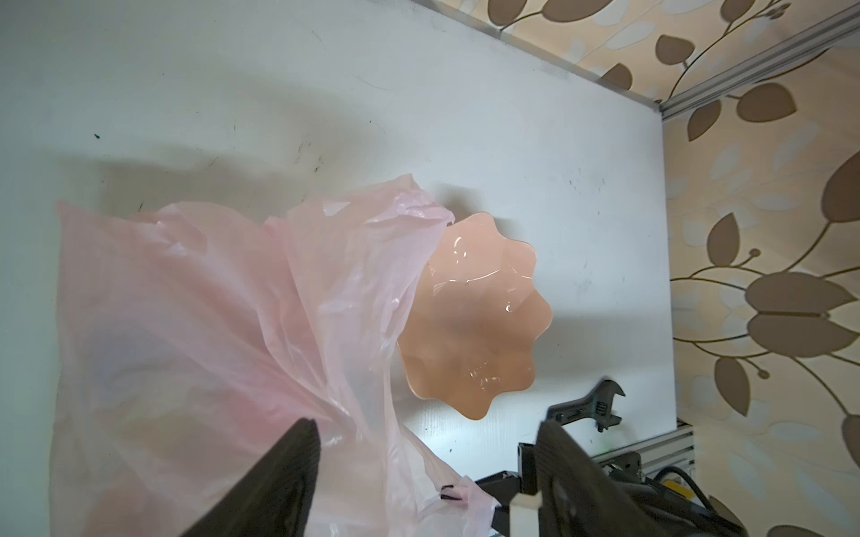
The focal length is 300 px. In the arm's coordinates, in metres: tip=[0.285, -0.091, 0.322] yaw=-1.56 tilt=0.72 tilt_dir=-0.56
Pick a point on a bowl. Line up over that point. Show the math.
Bowl: pixel (479, 316)
Going straight down, the gripper lands at: (317, 342)
Error right in the picture ~ 0.235 m
Error up in the picture ~ 0.027 m
Picture right, in the arm's axes = (cos(yaw), sin(yaw)) = (cos(-1.56), sin(-1.56)) = (0.011, -1.000)
Picture up, in the arm's axes = (-sin(yaw), cos(yaw)) = (1.000, 0.011)
Move = error right * picture right + error up * picture up = 0.235 * (0.011, -1.000) + 0.027 * (1.000, 0.011) = (0.030, -0.235) m
Target = tip + move = (0.285, -0.091) + (0.030, -0.235) = (0.315, -0.326) m
Length of the move = sqrt(0.030**2 + (-0.235)**2) = 0.237 m
Lined up already (within 0.02 m)? 0.237 >= 0.02, so no
